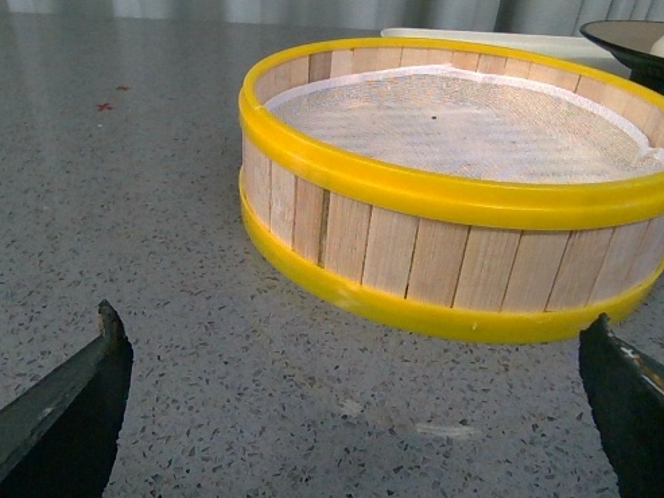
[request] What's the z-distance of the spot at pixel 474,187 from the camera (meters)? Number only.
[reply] 0.179
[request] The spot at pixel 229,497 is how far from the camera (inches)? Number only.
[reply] 5.8
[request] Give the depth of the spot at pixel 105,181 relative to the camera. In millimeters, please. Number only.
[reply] 301
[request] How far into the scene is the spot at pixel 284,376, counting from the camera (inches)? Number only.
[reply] 7.4
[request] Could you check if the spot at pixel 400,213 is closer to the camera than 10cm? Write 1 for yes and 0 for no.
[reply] 0
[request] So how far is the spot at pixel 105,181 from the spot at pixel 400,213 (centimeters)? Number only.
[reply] 19.3
